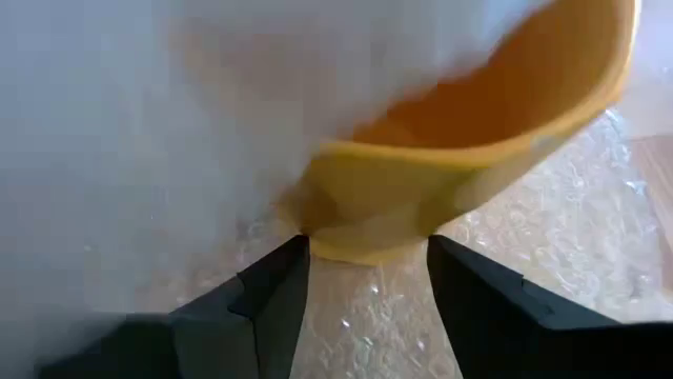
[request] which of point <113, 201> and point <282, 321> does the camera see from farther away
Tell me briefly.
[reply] When point <113, 201> and point <282, 321> are compared by camera distance, the farther is point <113, 201>.
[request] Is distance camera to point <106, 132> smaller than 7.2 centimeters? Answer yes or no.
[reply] no
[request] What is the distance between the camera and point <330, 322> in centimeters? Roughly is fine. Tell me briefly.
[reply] The camera sees point <330, 322> at a depth of 13 centimeters.
